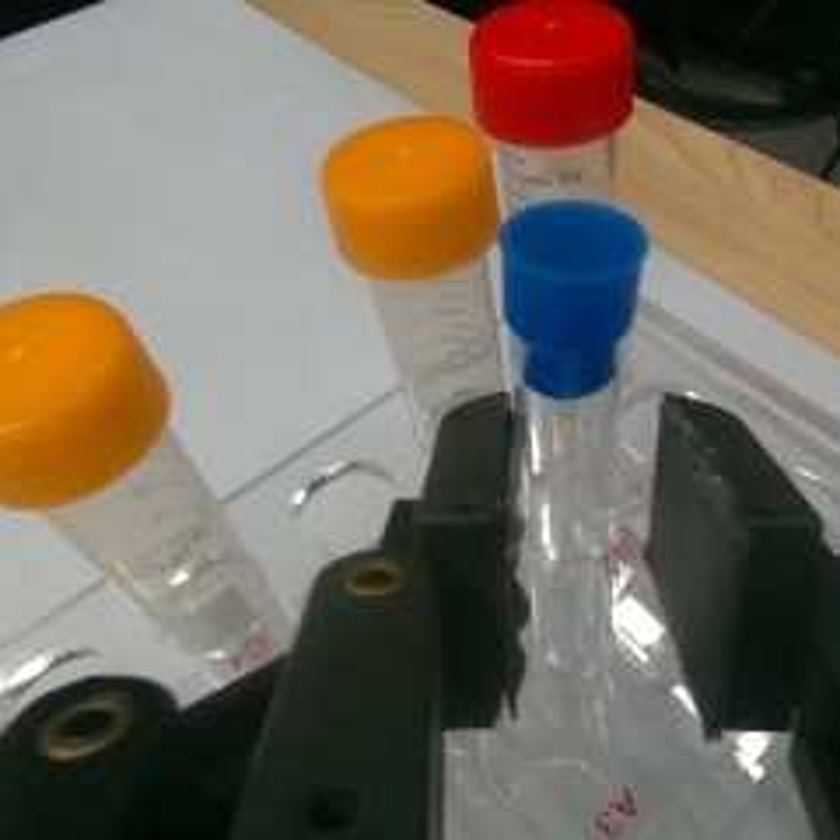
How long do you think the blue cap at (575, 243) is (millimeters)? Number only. 19
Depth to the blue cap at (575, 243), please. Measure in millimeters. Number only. 69
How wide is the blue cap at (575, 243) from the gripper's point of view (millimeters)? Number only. 12
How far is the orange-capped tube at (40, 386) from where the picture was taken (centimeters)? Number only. 7.0
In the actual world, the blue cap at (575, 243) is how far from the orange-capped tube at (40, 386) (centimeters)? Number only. 5.1
